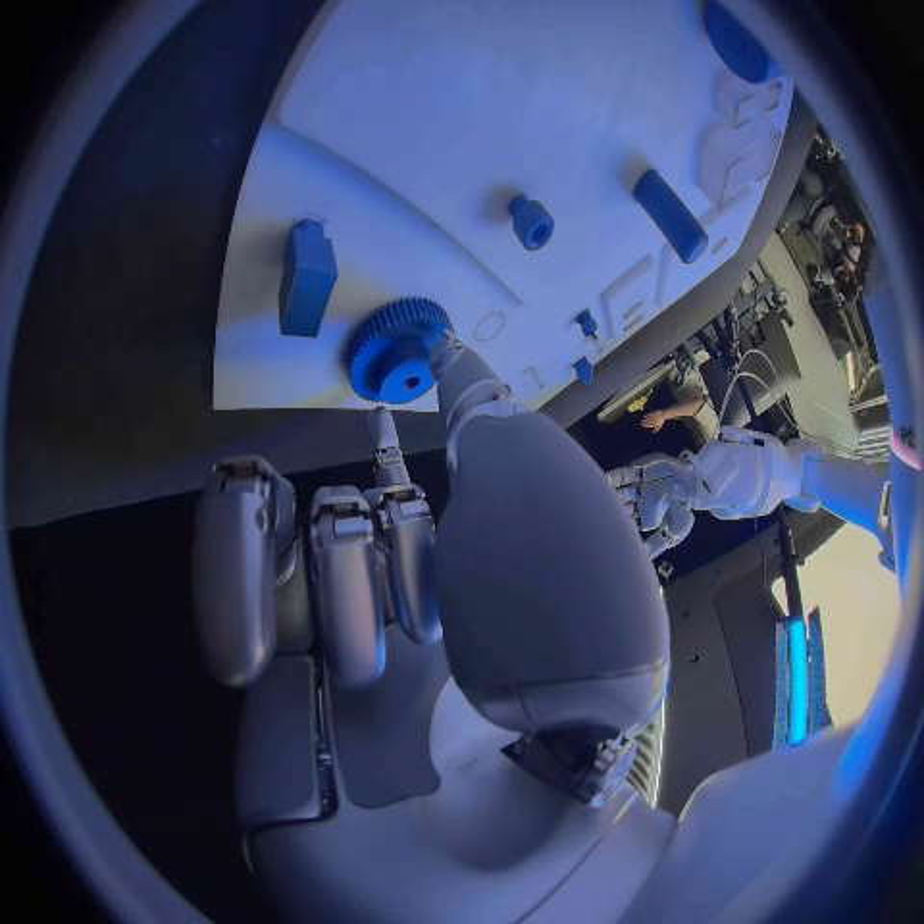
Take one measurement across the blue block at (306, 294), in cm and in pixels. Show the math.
Physical size ≈ 3.2 cm
Edges: (300, 338), (317, 221)
Apparent size = √((317 - 300)² + (338 - 221)²) = 118 px
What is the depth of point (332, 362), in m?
0.124
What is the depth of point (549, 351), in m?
0.231
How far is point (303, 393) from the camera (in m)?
0.131
